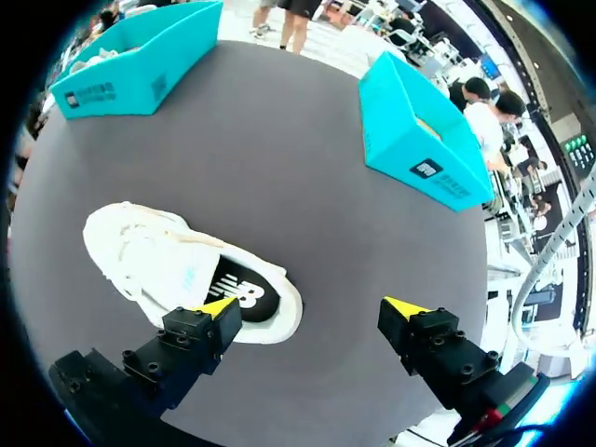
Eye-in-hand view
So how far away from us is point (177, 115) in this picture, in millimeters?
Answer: 233 mm
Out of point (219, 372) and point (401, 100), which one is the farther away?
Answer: point (401, 100)
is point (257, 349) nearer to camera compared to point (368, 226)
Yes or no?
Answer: yes
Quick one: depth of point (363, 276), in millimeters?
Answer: 301 mm
